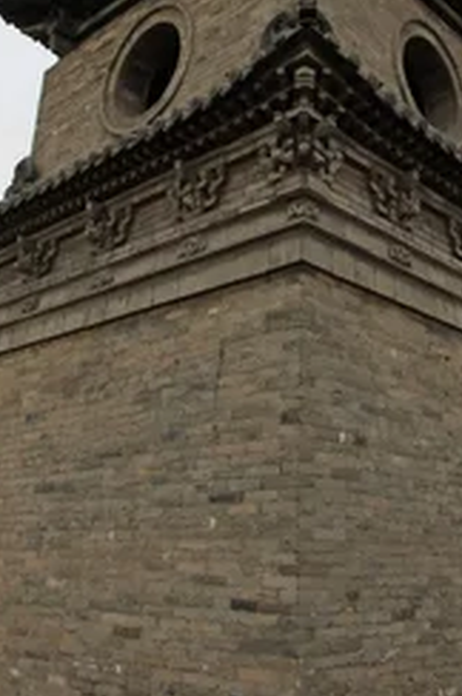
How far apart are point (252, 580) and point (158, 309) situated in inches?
106

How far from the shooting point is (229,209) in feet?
22.3

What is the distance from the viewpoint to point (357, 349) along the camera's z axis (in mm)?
6431

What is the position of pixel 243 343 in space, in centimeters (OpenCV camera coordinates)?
(11, -6, 639)

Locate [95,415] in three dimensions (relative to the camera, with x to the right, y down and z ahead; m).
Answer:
(-1.27, 0.60, 7.80)

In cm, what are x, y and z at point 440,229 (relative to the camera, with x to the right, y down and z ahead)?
(213, -122, 780)

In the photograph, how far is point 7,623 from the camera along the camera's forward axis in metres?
8.20

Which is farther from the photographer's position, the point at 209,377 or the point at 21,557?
the point at 21,557

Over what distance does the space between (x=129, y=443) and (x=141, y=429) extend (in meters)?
0.19

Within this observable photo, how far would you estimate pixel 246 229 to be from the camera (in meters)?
6.55

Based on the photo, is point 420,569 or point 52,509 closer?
point 420,569

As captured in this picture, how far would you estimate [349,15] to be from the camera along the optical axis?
26.0ft

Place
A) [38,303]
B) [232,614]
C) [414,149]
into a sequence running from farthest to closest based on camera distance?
1. [38,303]
2. [414,149]
3. [232,614]

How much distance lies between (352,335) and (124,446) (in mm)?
2347

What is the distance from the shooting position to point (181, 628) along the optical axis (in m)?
6.25

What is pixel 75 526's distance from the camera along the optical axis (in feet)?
25.0

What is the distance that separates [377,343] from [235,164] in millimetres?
2014

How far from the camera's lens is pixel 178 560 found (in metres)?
6.41

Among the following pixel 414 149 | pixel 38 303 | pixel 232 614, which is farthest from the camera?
pixel 38 303

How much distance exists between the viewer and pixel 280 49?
616cm

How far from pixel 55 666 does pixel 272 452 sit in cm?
315

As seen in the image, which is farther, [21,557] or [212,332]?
[21,557]

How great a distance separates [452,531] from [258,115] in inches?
159
